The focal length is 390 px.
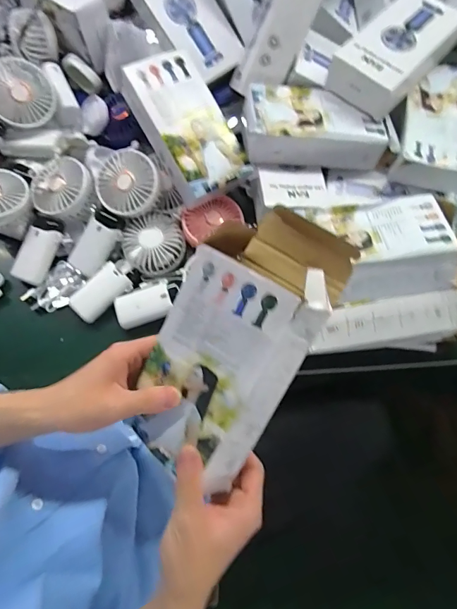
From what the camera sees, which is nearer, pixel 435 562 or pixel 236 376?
pixel 236 376

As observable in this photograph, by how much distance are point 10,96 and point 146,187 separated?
226mm

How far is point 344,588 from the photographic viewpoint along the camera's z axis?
1161mm

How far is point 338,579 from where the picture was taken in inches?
46.45

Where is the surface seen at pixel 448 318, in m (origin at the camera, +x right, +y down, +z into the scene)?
(0.268, 0.017, 0.471)

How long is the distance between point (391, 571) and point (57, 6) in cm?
150.2

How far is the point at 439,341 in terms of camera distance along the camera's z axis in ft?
1.692

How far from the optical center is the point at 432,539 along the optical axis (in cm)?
115.9

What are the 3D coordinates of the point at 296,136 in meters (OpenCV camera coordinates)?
(0.090, -0.222, 0.505)

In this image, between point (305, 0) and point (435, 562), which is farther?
point (435, 562)

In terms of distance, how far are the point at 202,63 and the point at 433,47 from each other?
33.3 centimetres

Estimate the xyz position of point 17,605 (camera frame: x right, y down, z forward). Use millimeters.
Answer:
(-157, 225, 314)

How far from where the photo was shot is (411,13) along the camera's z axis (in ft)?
1.697

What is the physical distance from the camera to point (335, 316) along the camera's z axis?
18.96 inches

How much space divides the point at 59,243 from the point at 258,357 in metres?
0.380

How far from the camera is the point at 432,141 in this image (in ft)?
1.713

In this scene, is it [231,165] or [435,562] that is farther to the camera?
[435,562]

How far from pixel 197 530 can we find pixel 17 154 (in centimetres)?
55.0

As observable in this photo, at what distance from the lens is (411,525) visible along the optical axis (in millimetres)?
1175

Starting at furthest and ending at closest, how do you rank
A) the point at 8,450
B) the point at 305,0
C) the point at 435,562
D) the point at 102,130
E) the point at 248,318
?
the point at 435,562 > the point at 102,130 > the point at 305,0 > the point at 8,450 > the point at 248,318

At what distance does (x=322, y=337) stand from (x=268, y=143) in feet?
0.869

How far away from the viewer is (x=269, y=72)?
0.543 m

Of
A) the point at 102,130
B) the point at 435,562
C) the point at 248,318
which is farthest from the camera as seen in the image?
the point at 435,562
